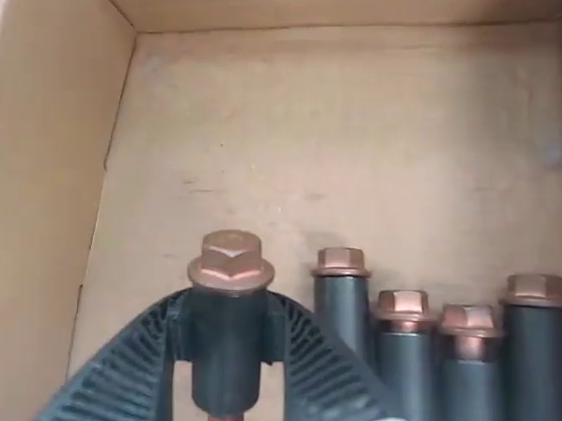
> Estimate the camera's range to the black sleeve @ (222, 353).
Depth: 10.8 centimetres.
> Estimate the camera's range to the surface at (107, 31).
Depth: 20.7 centimetres.
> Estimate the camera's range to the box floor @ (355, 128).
Depth: 18.6 centimetres.
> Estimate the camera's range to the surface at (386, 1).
Depth: 18.1 centimetres.
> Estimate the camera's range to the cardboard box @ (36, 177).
Depth: 17.1 centimetres.
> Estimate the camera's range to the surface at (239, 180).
Depth: 19.2 centimetres.
